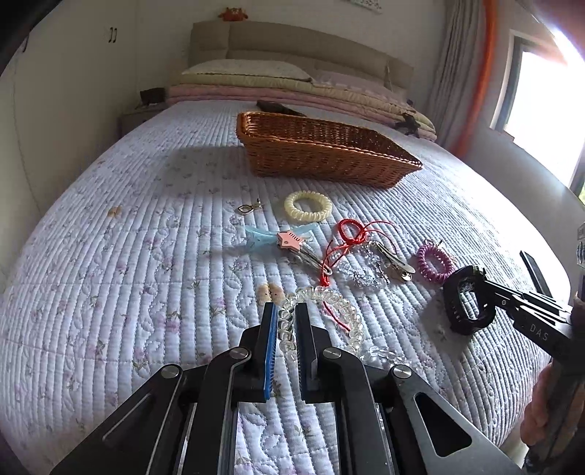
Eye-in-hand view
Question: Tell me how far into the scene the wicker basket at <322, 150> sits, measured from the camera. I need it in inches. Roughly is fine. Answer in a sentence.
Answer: The camera is separated from the wicker basket at <322, 150> by 10 in.

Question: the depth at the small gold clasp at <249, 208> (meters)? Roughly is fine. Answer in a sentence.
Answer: The estimated depth of the small gold clasp at <249, 208> from the camera is 0.24 m.

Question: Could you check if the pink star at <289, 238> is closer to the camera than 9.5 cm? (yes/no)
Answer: No

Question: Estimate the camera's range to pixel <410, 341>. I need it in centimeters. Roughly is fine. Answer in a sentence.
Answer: The depth of pixel <410, 341> is 15 cm.

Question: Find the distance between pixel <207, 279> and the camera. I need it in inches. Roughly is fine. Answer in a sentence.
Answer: Seen from the camera, pixel <207, 279> lies at a depth of 6 in.

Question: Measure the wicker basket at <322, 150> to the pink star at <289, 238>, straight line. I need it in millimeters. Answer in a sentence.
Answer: The estimated distance from the pink star at <289, 238> to the wicker basket at <322, 150> is 131 mm.

